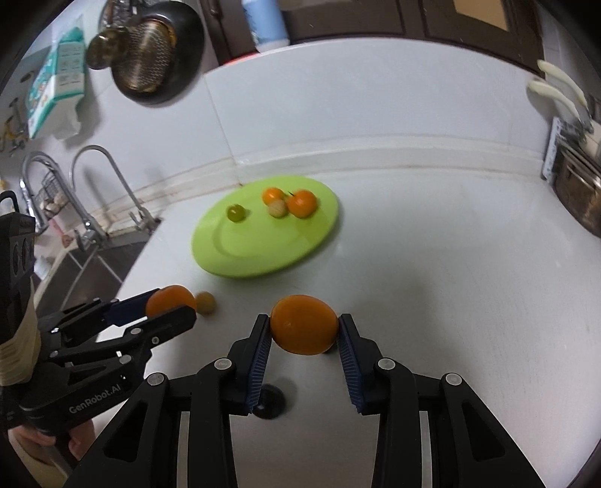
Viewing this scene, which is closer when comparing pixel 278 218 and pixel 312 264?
pixel 312 264

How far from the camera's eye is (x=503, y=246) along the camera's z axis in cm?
22.2

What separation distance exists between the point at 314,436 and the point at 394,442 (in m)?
0.140

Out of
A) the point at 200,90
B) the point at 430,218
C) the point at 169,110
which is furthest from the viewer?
the point at 169,110

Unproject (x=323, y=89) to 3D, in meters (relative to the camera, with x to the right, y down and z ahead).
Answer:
(0.033, -0.279, 0.307)

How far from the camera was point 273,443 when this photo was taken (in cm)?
14.5

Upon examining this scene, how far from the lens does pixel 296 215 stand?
1.020 ft

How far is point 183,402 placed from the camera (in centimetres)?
6.1

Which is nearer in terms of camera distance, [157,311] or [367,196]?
[157,311]

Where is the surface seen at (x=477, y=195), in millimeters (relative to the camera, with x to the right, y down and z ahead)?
(289, -106, 296)

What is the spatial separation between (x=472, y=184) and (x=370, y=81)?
25.0 cm

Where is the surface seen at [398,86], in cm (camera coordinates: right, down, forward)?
(15.7, -28.5, 28.1)

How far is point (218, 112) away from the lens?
0.344 metres

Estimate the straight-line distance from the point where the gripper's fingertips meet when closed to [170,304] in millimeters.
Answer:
95

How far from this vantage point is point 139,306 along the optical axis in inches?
5.80

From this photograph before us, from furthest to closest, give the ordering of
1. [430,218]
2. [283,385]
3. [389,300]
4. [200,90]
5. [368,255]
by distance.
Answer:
[200,90], [430,218], [368,255], [389,300], [283,385]

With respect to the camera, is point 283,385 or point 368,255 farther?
point 368,255

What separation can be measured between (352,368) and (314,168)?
38.9 cm

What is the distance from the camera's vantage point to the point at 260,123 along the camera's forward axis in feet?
1.188

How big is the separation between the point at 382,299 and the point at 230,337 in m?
0.160

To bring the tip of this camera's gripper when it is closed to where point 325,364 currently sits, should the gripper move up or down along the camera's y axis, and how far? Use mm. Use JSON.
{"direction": "down", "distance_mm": 56}

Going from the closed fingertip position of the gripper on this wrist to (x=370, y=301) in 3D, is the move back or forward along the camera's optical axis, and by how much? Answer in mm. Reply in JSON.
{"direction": "forward", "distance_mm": 91}

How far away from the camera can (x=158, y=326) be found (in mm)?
116

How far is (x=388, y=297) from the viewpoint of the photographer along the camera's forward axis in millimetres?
219

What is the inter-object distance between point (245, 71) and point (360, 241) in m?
0.337

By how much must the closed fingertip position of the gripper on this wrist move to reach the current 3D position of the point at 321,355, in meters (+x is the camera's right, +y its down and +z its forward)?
(0.015, 0.050, 0.065)

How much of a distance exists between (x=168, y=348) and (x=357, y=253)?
0.251m
